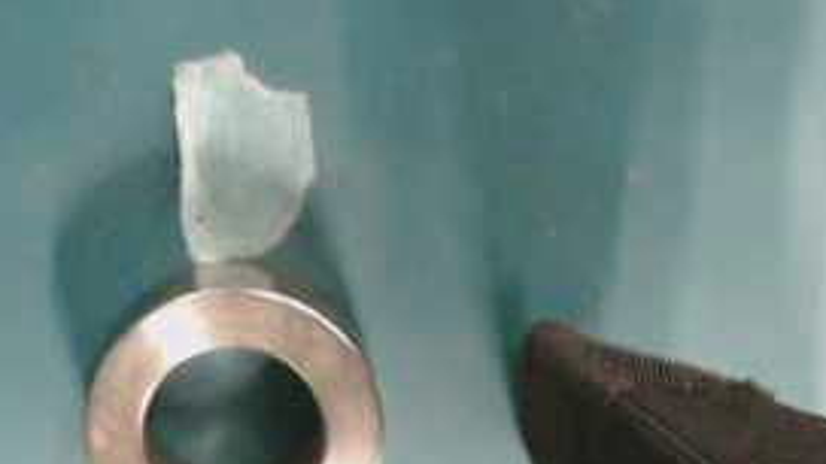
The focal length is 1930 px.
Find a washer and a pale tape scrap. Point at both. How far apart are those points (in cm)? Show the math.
Washer: at (235, 429), depth ≈ 15.8 cm
Pale tape scrap: at (241, 153), depth ≈ 15.0 cm
Offset in the image plane ≈ 2.2 cm
Depth offset = 15.8 - 15.0 = 0.8 cm
Straight-line distance = sqrt(offset in the image plane^2 + depth offset^2) = sqrt(2.2^2 + 0.8^2) = 2.3 cm
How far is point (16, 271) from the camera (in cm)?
15.2
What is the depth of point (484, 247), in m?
0.153
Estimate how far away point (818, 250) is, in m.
0.153
